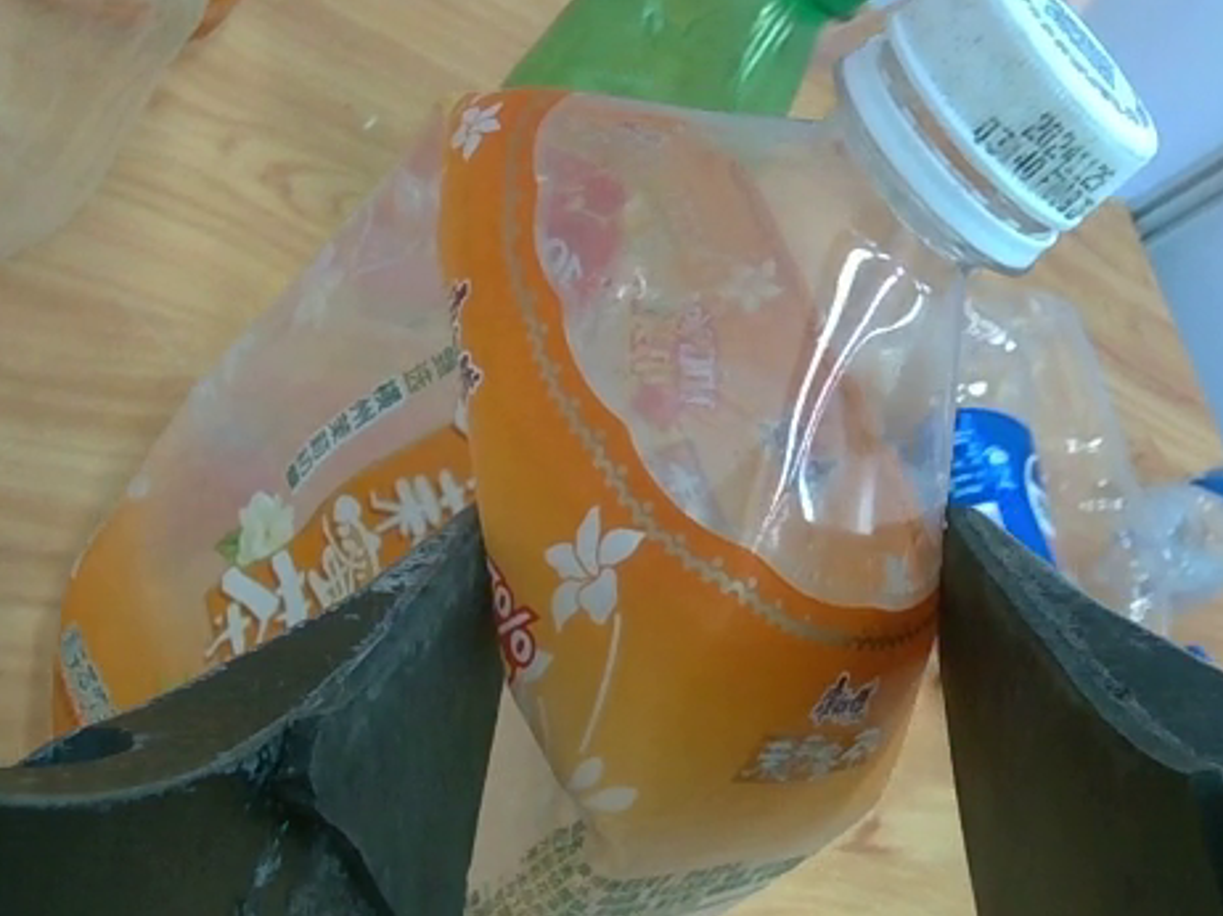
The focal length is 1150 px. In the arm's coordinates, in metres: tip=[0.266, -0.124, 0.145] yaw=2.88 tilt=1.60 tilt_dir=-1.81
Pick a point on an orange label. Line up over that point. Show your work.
Orange label: at (708, 692)
Going straight down, the gripper lands at: (727, 531)
Offset right in the picture ~ -0.011 m
Offset up in the picture ~ -0.030 m
Picture right, in the arm's axes = (cos(yaw), sin(yaw)) = (cos(2.88), sin(2.88)) = (-0.966, 0.259)
Picture up, in the arm's axes = (-sin(yaw), cos(yaw)) = (-0.259, -0.966)
Move = offset right * picture right + offset up * picture up = -0.011 * (-0.966, 0.259) + (-0.030) * (-0.259, -0.966) = (0.018, 0.026) m
Target = tip + move = (0.266, -0.124) + (0.018, 0.026) = (0.284, -0.098) m
Length of the move = sqrt(0.018**2 + 0.026**2) = 0.032 m
Lined up already (within 0.02 m)? 0.032 >= 0.02, so no
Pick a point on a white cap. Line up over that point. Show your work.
White cap: at (999, 96)
Going straight down, the gripper lands at: (727, 531)
Offset right in the picture ~ -0.024 m (measured in the arm's xy plane; from this camera angle, the point appears right of the landing spot)
Offset up in the picture ~ 0.006 m
Picture right, in the arm's axes = (cos(yaw), sin(yaw)) = (cos(2.88), sin(2.88)) = (-0.966, 0.259)
Picture up, in the arm's axes = (-sin(yaw), cos(yaw)) = (-0.259, -0.966)
Move = offset right * picture right + offset up * picture up = -0.024 * (-0.966, 0.259) + 0.006 * (-0.259, -0.966) = (0.022, -0.012) m
Target = tip + move = (0.266, -0.124) + (0.022, -0.012) = (0.288, -0.136) m
Length of the move = sqrt(0.022**2 + (-0.012)**2) = 0.025 m
Lined up already (within 0.02 m)? 0.025 >= 0.02, so no
